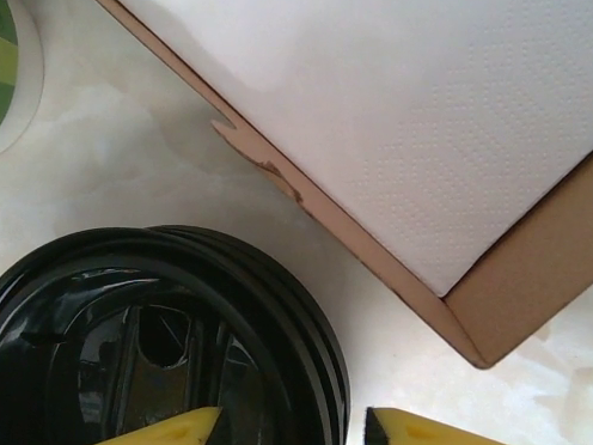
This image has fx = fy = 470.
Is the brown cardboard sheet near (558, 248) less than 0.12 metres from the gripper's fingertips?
yes
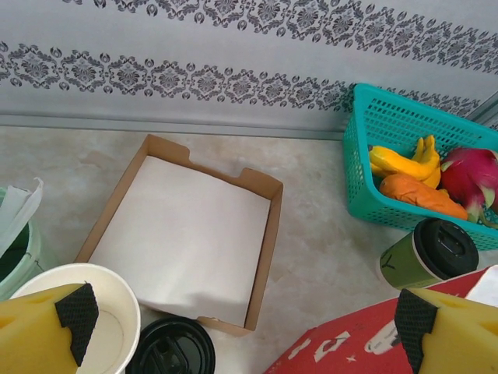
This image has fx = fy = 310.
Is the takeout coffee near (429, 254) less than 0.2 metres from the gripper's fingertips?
no
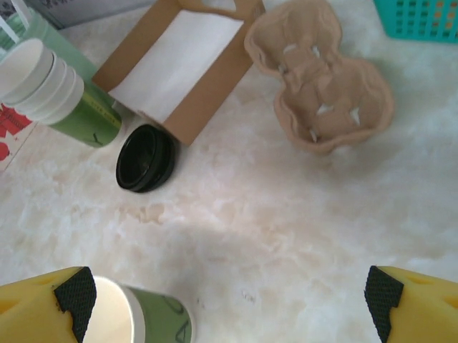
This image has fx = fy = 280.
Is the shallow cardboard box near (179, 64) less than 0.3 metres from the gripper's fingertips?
no
